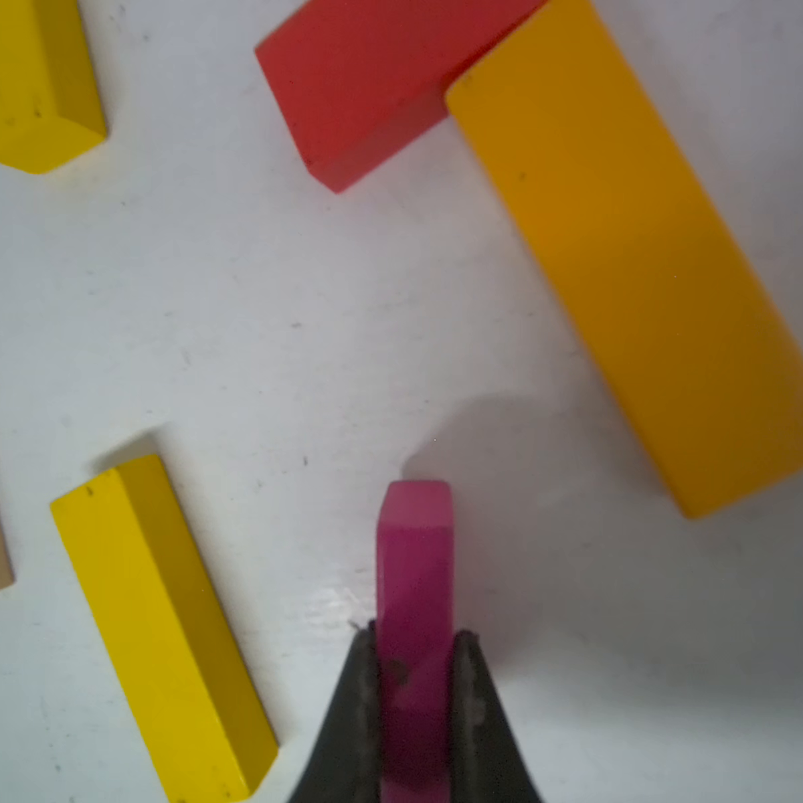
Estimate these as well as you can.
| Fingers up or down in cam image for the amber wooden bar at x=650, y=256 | up |
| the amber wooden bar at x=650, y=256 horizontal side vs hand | right |
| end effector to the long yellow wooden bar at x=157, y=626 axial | 0.8in |
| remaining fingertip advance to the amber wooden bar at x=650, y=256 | 0.9in |
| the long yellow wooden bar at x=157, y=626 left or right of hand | left |
